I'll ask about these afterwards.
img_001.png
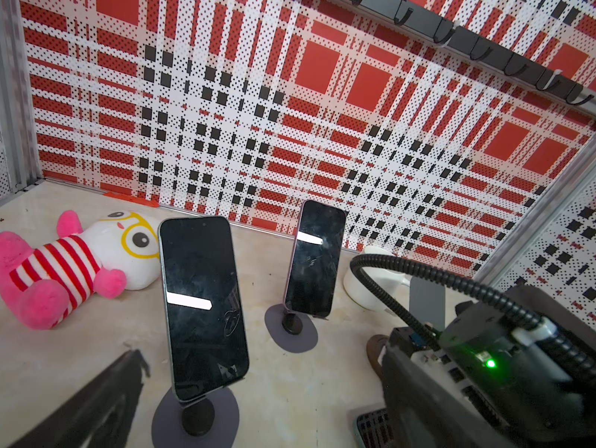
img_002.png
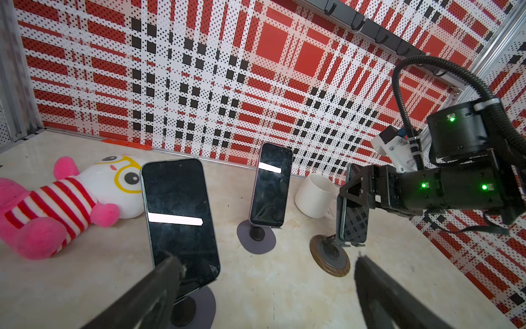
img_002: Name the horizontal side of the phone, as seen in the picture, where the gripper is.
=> Right.
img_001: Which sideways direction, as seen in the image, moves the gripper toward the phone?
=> Left.
